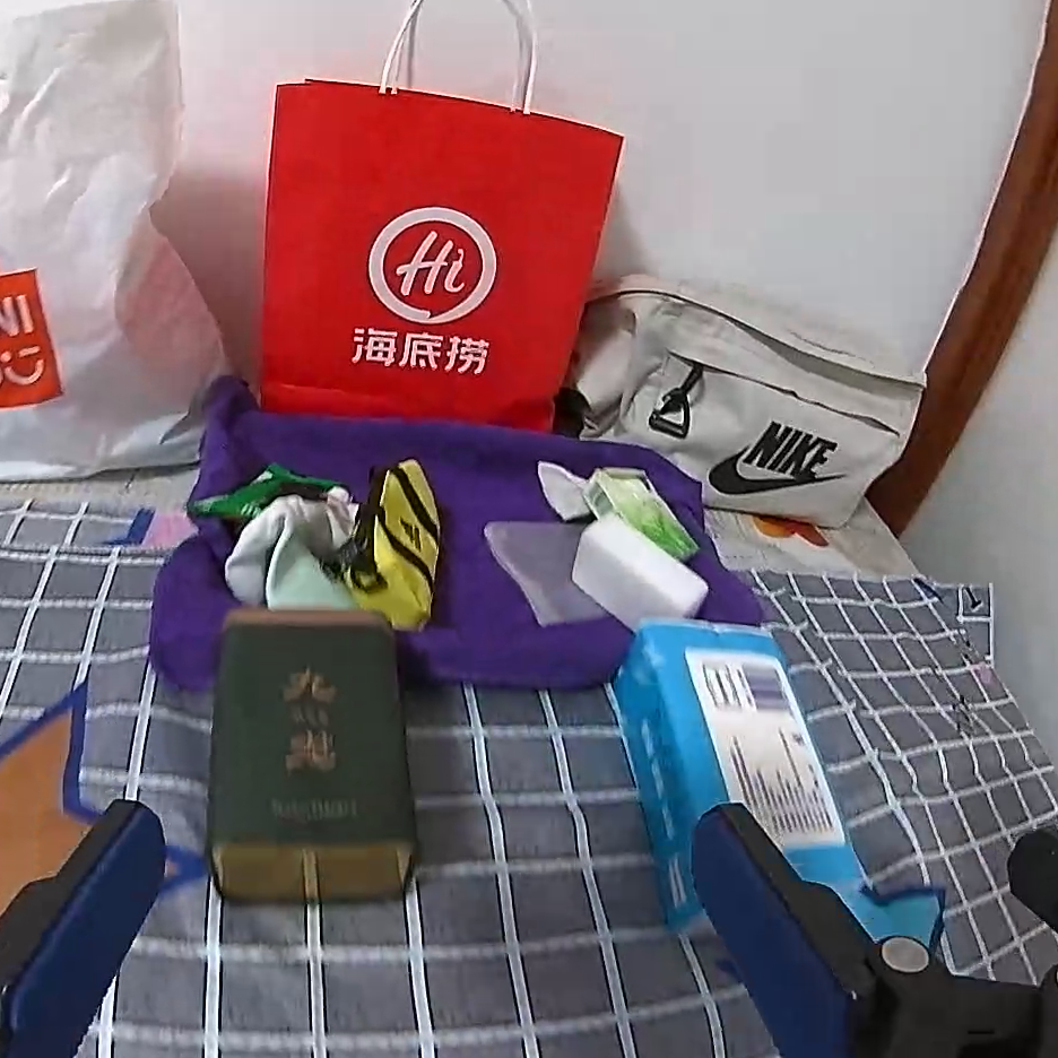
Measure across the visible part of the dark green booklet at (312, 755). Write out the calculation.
Physical span ≈ 7.5 cm
Edges: (213, 755), (406, 755)
Span in pixels = 406 - 213 = 193 px
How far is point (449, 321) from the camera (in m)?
0.453
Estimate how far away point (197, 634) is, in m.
0.331
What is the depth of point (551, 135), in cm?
36.2
